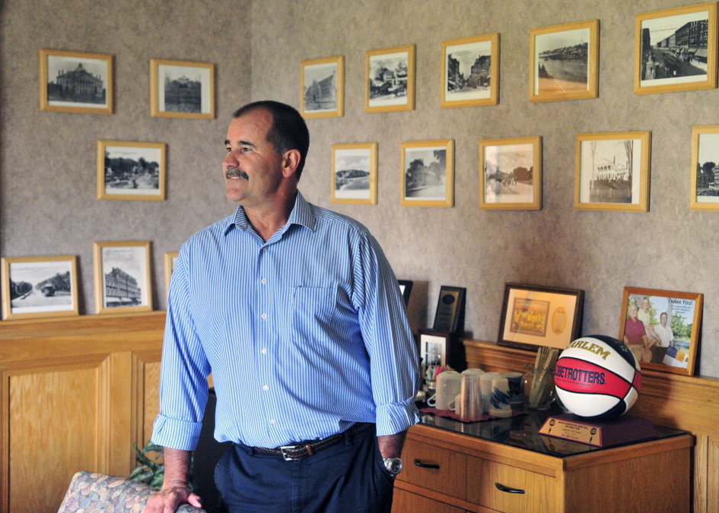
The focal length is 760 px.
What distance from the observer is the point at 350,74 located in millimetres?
3694

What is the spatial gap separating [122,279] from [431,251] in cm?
159

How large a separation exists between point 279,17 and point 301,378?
2621mm

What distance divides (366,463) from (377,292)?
0.44 m

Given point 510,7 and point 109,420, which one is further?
point 109,420

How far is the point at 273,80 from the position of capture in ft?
13.3

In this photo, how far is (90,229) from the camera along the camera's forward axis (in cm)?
377

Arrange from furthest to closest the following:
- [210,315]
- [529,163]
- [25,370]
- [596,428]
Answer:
[25,370]
[529,163]
[596,428]
[210,315]

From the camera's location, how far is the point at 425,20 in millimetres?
3384

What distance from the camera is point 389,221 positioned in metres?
3.57

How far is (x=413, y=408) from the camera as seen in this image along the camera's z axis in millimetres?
2009

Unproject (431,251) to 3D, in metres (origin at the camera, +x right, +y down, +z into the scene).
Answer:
(0.32, -0.02, 3.41)

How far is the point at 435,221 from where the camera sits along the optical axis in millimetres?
3389

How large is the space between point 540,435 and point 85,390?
7.58 feet

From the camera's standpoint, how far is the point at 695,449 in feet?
8.39

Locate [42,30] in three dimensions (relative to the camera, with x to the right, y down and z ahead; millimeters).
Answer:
(-1521, -1084, 3633)

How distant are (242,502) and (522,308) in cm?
154

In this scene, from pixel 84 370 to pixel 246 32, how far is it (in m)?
1.97

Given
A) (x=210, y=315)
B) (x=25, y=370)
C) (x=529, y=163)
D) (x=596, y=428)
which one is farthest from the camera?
(x=25, y=370)

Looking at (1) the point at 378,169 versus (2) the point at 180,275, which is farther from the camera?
(1) the point at 378,169

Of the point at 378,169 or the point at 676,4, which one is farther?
the point at 378,169

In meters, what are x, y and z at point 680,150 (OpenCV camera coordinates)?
(1.11, -0.37, 2.62)

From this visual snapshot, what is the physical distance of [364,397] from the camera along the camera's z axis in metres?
2.00
